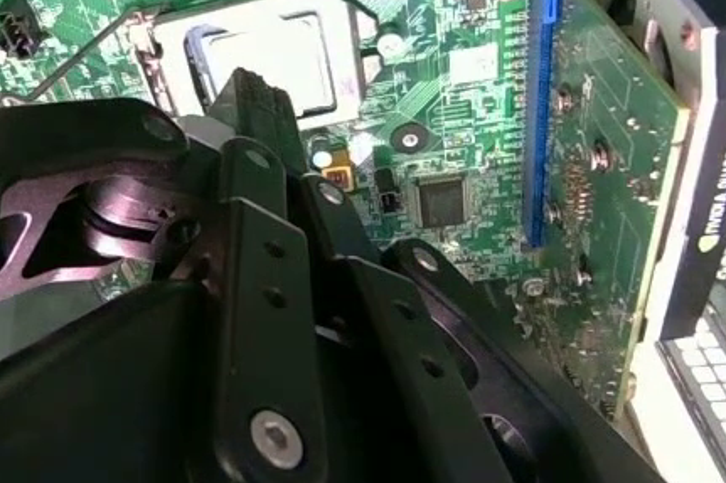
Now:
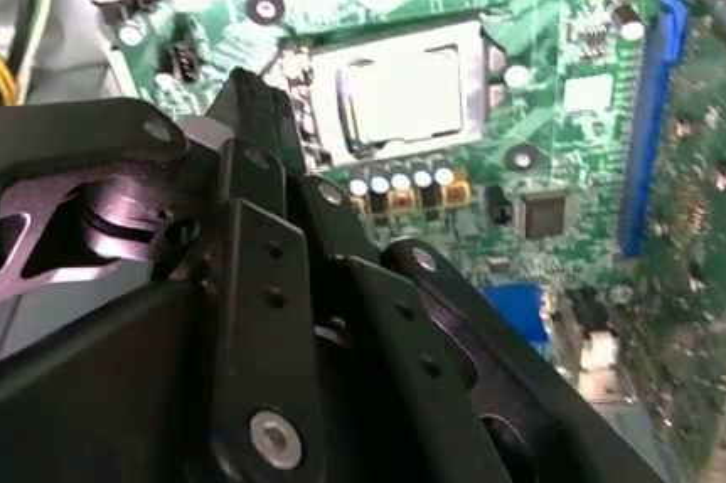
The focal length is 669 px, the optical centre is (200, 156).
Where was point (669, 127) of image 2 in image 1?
[553, 100]
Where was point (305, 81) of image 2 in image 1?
[156, 54]
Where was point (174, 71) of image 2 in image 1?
[7, 44]
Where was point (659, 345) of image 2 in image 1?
[562, 344]
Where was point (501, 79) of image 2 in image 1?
[374, 50]
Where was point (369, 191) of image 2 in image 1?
hidden
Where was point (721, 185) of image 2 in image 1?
[597, 166]
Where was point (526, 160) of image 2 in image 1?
[414, 141]
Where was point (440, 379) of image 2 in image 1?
on the gripper
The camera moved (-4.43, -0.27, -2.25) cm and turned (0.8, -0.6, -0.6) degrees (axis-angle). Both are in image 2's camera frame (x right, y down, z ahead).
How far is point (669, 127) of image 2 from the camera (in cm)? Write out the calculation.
Same point in image 1: (553, 100)
Lens distortion: small
With the camera's turn undone = (553, 100) rotated by (-0.8, 0.6, 0.6) degrees = (562, 113)
Parallax in x = 562 - 669 = -107 px
Pixels from centre = 562 - 200 = 362 px
Depth = (focal length · move right - pixels from centre · move ahead) / parallax = (669 · (-4.43) - 362 · (-2.25)) / (-107) = (-2963.67 - (-814.5)) / (-107) = -2149.17 / (-107) = 20.1 cm
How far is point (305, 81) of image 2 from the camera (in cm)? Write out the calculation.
Same point in image 1: (156, 54)
Lens distortion: small
With the camera's turn undone = (156, 54) rotated by (-0.8, 0.6, 0.6) degrees = (164, 63)
Parallax in x = 164 - 305 = -141 px
Pixels from centre = 164 - 200 = -36 px
Depth = (focal length · move right - pixels from centre · move ahead) / parallax = (669 · (-4.43) - (-36) · (-2.25)) / (-141) = (-2963.67 - 81) / (-141) = -3044.67 / (-141) = 21.6 cm
